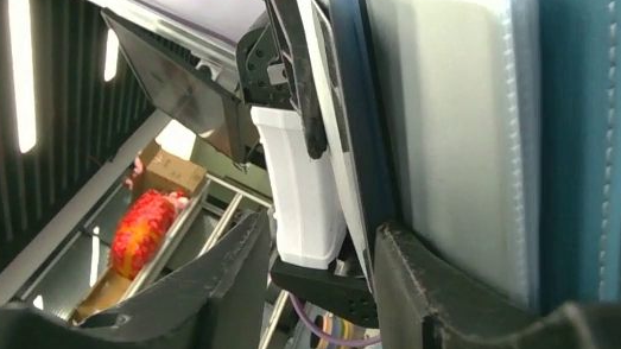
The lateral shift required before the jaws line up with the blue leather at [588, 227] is 0.052 m right.
